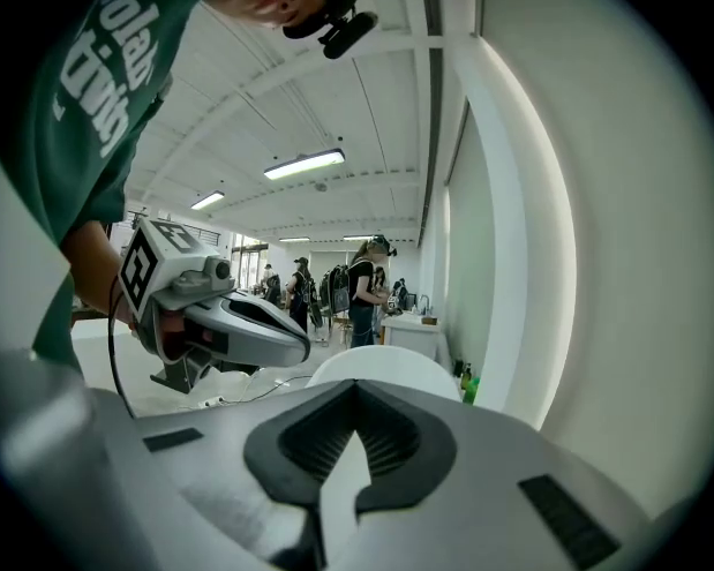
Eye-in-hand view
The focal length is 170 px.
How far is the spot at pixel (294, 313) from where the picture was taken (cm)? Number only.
235.6

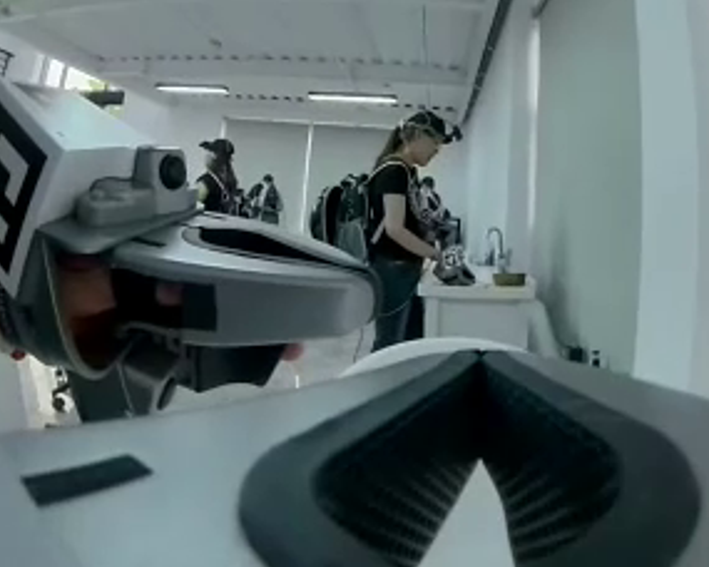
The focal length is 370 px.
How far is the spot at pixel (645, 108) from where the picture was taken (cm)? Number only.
56.2

